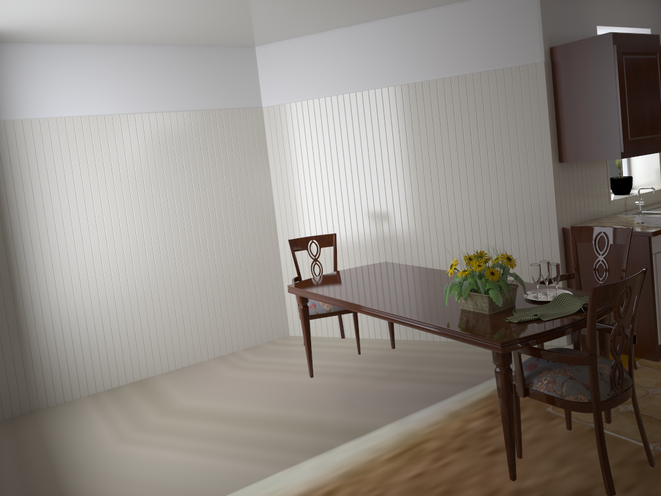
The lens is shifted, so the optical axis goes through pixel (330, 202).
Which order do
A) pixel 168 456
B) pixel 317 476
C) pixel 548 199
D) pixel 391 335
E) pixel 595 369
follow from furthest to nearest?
1. pixel 548 199
2. pixel 391 335
3. pixel 168 456
4. pixel 317 476
5. pixel 595 369

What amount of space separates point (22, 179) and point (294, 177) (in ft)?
6.46

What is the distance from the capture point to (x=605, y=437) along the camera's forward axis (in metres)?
2.73

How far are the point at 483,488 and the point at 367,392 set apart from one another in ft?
3.88

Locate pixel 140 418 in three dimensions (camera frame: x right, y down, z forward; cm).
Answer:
(-118, 134, 354)

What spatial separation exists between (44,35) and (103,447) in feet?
8.37

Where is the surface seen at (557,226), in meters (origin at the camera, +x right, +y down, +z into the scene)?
(1.55, 0.16, 3.89)

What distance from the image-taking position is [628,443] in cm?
266

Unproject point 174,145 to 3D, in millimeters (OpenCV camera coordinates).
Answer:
(-1188, -432, 4347)

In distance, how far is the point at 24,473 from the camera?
300 centimetres

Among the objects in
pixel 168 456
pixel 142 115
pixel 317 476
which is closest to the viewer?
pixel 317 476

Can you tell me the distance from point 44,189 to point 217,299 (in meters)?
1.51

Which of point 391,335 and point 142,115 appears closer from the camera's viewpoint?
point 391,335

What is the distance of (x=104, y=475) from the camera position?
2891mm

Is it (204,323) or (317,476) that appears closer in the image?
(317,476)

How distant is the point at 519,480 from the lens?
2.46 metres

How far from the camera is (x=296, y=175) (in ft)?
15.4

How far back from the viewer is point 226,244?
4.58 meters

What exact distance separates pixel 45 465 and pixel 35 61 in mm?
2527

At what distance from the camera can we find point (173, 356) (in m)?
4.35

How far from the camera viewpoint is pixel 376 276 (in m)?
3.30

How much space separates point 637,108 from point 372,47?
1.86m

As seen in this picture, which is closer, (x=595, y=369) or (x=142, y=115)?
(x=595, y=369)
